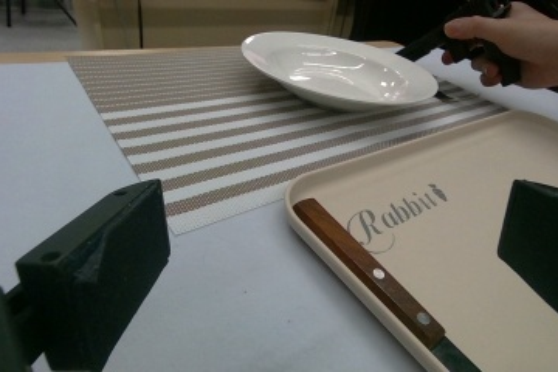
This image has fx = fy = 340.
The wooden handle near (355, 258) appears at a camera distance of 6.6 inches.
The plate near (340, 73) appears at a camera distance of 16.6 inches.
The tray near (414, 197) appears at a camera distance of 9.5 inches.
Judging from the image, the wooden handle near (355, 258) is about 3.8 inches long.
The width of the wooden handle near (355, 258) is 0.5 inches.
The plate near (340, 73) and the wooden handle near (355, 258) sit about 12.2 inches from each other.
